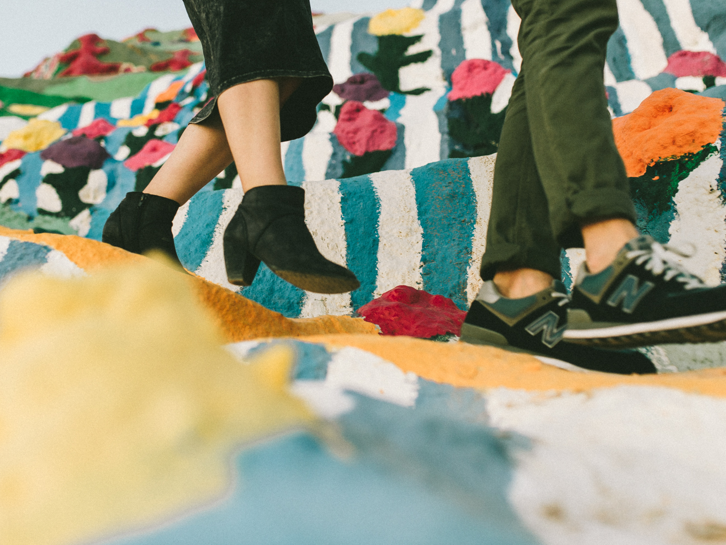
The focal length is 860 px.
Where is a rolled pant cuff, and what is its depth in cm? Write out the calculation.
Location: (521, 262)
Edge pixels: (481, 265), (561, 261)
Apparent size = √((561 - 481)² + (265 - 261)²) = 80 px
Physical size ≈ 12.7 cm
Depth = focal length · physical size / apparent size = 860 · 12.7 / 80 = 136.5 cm
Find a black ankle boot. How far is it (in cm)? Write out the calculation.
Location: (279, 244)
Edge pixels: (236, 210), (344, 291)
Apparent size = √((344 - 236)² + (291 - 210)²) = 135 px
Physical size ≈ 21.5 cm
Depth = focal length · physical size / apparent size = 860 · 21.5 / 135 = 137.0 cm
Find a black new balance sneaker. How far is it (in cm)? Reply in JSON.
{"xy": [656, 303], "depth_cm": 109.6}
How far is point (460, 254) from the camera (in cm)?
198.4
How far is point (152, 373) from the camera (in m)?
0.656
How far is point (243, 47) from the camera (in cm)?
145.8
